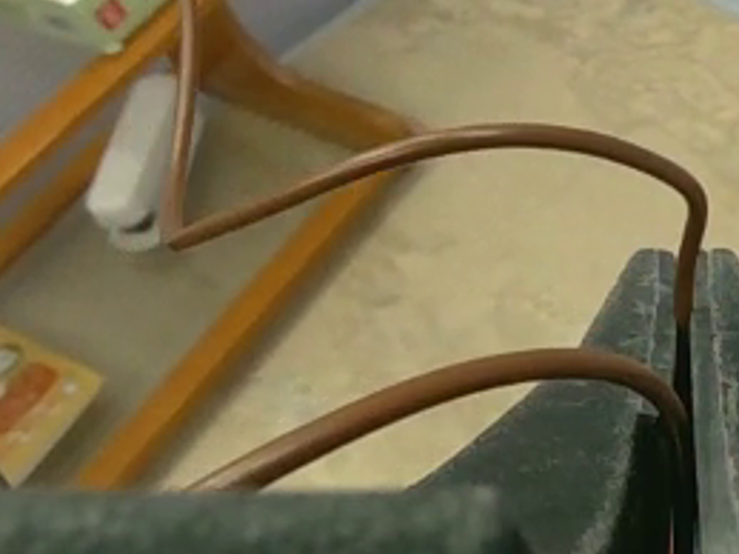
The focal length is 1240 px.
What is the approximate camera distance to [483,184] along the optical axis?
2.333 ft

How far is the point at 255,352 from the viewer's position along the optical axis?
691 millimetres

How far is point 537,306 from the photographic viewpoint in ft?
2.12

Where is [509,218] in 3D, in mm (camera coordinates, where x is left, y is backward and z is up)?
(-77, -689, 32)

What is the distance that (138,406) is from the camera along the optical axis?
68.6 centimetres

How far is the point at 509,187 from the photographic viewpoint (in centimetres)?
70.3

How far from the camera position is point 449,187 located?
71.7cm

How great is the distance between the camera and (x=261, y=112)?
78.7 centimetres

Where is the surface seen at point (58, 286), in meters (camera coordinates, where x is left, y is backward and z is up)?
(0.164, -0.751, -0.003)

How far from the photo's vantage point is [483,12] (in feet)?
2.62

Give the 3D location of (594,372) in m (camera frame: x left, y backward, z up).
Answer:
(-0.018, -0.100, -0.008)

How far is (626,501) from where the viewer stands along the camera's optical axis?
0.251 feet

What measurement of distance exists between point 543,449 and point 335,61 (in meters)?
0.75
